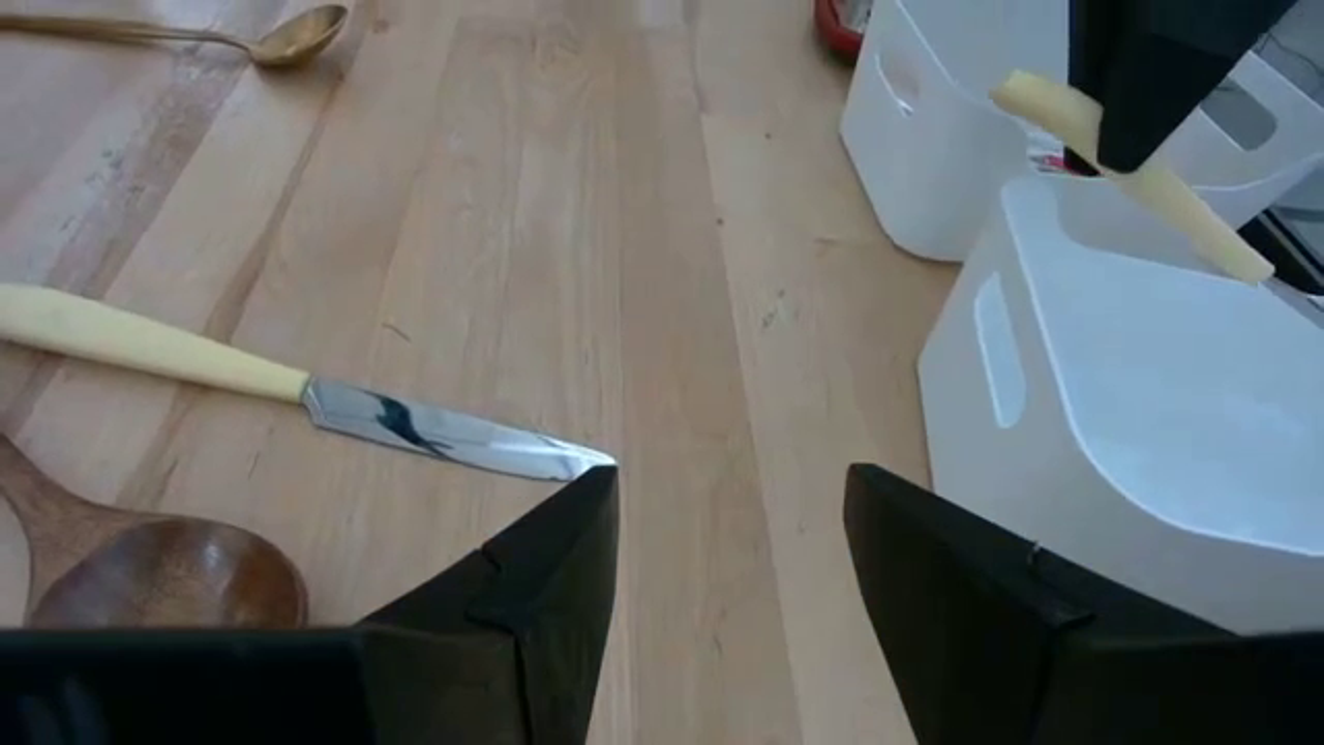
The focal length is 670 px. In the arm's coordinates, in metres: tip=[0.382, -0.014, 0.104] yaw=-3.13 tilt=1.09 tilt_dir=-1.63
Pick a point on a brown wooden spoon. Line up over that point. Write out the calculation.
Brown wooden spoon: at (131, 568)
Spot straight below the gripper: (648, 696)
Error right in the image ≈ -0.140 m
Error up in the image ≈ 0.021 m
Image right, in the arm's axes = (cos(yaw), sin(yaw)) = (cos(-3.13), sin(-3.13)) = (-1.000, -0.012)
Image up, in the arm's axes = (-sin(yaw), cos(yaw)) = (0.012, -1.000)
Move = error right × image right + error up × image up = -0.140 × (-1.000, -0.012) + 0.021 × (0.012, -1.000) = (0.140, -0.019) m
Goal = tip + move = (0.382, -0.014) + (0.140, -0.019) = (0.522, -0.033) m
Distance to move = √(0.140² + (-0.019)²) = 0.141 m
Lined up before the move (within 0.02 m)? 0.141 ≥ 0.02, so no
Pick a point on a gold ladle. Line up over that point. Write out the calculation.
Gold ladle: at (301, 38)
Spot straight below the gripper: (648, 696)
Error right in the image ≈ -0.189 m
Error up in the image ≈ 0.300 m
Image right, in the arm's axes = (cos(yaw), sin(yaw)) = (cos(-3.13), sin(-3.13)) = (-1.000, -0.012)
Image up, in the arm's axes = (-sin(yaw), cos(yaw)) = (0.012, -1.000)
Move = error right × image right + error up × image up = -0.189 × (-1.000, -0.012) + 0.300 × (0.012, -1.000) = (0.193, -0.298) m
Goal = tip + move = (0.382, -0.014) + (0.193, -0.298) = (0.575, -0.312) m
Distance to move = √(0.193² + (-0.298)²) = 0.355 m
Lined up before the move (within 0.02 m)? 0.355 ≥ 0.02, so no
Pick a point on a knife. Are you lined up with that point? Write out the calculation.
Knife: at (56, 321)
Spot straight below the gripper: (648, 696)
Error right in the image ≈ -0.201 m
Error up in the image ≈ 0.102 m
Image right, in the arm's axes = (cos(yaw), sin(yaw)) = (cos(-3.13), sin(-3.13)) = (-1.000, -0.012)
Image up, in the arm's axes = (-sin(yaw), cos(yaw)) = (0.012, -1.000)
Move = error right × image right + error up × image up = -0.201 × (-1.000, -0.012) + 0.102 × (0.012, -1.000) = (0.202, -0.100) m
Goal = tip + move = (0.382, -0.014) + (0.202, -0.100) = (0.584, -0.114) m
Distance to move = √(0.202² + (-0.100)²) = 0.225 m
Lined up (within 0.02 m)? 0.225 ≥ 0.02, so no
